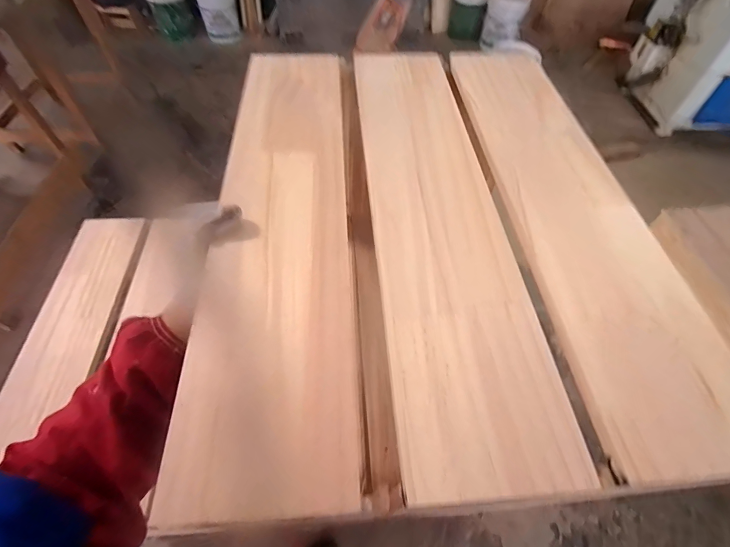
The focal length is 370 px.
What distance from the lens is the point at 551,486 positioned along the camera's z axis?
0.243 m

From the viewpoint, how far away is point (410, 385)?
28.2 cm

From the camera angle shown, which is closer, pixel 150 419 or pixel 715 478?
pixel 715 478

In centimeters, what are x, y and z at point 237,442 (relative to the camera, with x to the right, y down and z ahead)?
(-8.9, 11.8, 25.8)

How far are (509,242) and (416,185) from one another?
117 millimetres

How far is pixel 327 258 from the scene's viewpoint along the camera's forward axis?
1.142 feet

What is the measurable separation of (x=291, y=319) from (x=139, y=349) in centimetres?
13.8

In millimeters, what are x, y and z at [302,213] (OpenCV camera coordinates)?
(-64, -61, 375)

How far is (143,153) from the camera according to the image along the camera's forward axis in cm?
183.0

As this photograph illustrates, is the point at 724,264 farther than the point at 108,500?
Yes

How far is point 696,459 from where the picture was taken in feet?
0.826

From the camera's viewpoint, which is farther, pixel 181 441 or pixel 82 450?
pixel 82 450

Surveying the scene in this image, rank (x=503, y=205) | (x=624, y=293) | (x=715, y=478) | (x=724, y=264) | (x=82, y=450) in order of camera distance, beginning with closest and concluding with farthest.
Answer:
(x=715, y=478) < (x=82, y=450) < (x=624, y=293) < (x=503, y=205) < (x=724, y=264)

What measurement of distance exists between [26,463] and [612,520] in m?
1.553

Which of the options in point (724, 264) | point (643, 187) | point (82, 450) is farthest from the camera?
point (643, 187)

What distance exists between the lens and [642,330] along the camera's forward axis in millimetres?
314

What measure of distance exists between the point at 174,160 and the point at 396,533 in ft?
6.230

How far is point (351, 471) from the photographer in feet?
0.810

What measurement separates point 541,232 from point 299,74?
1.286 ft

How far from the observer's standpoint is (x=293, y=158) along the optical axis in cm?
41.8

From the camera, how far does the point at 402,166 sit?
0.422 m

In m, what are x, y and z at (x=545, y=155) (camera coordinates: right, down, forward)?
(0.220, -0.144, 0.451)

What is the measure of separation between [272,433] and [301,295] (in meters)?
0.113
